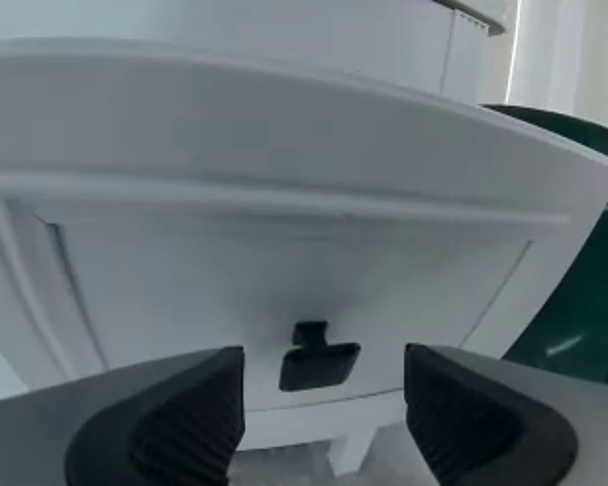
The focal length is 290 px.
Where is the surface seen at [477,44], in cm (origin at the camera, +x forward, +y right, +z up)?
(23.6, 17.9, 20.5)

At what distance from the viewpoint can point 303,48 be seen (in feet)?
0.696

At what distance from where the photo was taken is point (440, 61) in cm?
23.8

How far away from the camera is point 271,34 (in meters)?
0.202

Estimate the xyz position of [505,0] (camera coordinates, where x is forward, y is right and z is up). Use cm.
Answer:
(22.0, 22.0, 26.5)

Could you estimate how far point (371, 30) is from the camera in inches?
8.48

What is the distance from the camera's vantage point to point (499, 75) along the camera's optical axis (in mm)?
907

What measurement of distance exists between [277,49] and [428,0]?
0.517ft

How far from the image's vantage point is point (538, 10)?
2.428 ft

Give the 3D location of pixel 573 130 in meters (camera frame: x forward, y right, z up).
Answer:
(0.276, 0.347, 0.138)

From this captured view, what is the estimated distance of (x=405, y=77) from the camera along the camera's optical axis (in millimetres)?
239

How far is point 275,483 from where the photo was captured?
0.454 m

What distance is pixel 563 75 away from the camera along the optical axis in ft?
2.584
